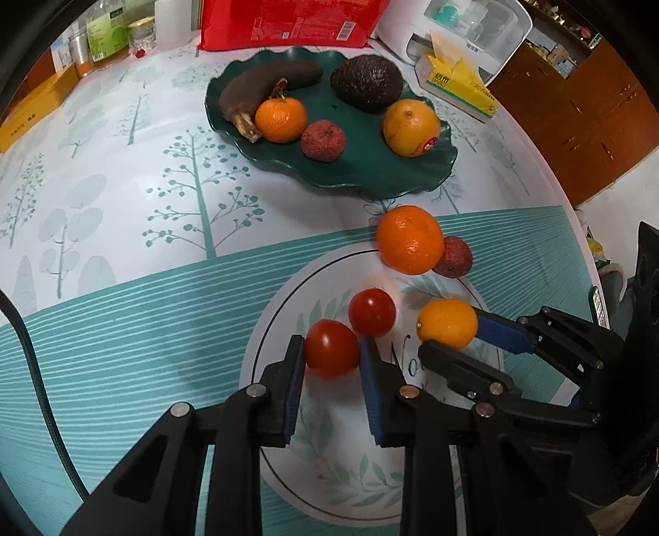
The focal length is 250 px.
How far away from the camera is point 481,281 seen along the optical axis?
0.189 meters

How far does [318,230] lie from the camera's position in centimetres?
16.3

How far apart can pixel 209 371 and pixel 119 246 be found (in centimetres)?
10.2

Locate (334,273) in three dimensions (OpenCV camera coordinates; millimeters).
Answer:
(4, -3, 156)

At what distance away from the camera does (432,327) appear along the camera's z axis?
122mm

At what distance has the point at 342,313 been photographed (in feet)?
0.490

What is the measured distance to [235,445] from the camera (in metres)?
0.053

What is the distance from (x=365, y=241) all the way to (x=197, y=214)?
0.113m

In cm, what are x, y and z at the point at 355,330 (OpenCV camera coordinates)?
(1.5, 2.8, 13.6)

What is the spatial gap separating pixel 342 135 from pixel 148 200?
145 millimetres

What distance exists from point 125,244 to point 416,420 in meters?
0.181

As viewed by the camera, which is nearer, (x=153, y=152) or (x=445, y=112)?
(x=153, y=152)

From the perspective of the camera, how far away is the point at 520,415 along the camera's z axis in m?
0.070

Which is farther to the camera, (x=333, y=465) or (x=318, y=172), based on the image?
(x=318, y=172)

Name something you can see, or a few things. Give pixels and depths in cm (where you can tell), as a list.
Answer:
- yellow fruit (410, 127): 17.1 cm
- lychee (322, 140): 15.4 cm
- desk (103, 313)
- green plate (411, 182): 17.8 cm

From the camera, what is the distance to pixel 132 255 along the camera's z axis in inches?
4.91

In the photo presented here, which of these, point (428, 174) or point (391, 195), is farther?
point (428, 174)

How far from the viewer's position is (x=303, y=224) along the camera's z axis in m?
0.161
